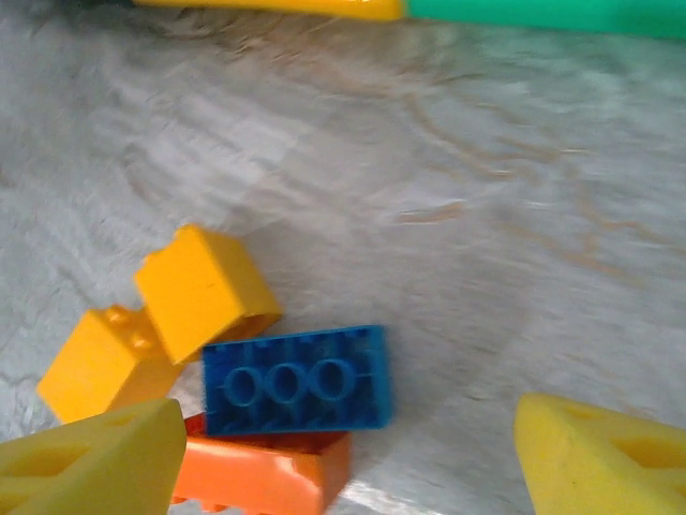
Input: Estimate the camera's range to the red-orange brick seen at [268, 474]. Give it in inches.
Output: 5 in
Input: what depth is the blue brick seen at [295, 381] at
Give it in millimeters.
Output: 143 mm
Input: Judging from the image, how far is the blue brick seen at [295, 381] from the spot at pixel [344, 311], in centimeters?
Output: 3 cm
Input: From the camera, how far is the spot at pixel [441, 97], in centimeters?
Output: 16 cm
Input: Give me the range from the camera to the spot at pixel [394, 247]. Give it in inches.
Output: 6 in
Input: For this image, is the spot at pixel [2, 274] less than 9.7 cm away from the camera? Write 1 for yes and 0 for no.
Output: 0
